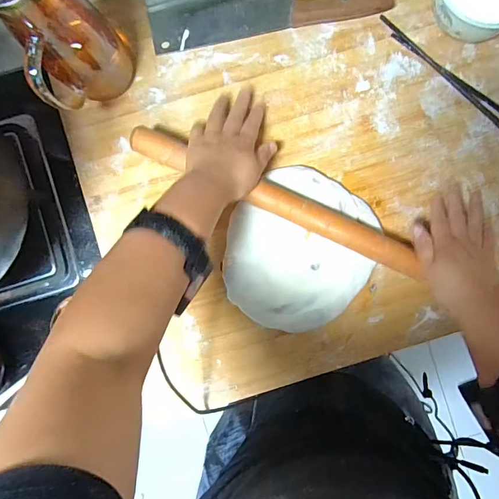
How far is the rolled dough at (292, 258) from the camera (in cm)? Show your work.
Opposite edges: (298, 165), (298, 333)
Real span ≈ 20.8 cm
Span in the image = 333 - 165 = 168 px
Focal length ≈ 380 px
Distance from the camera = focal length × real span / span in the image = 380 × 20.8 / 168 = 47.0 cm
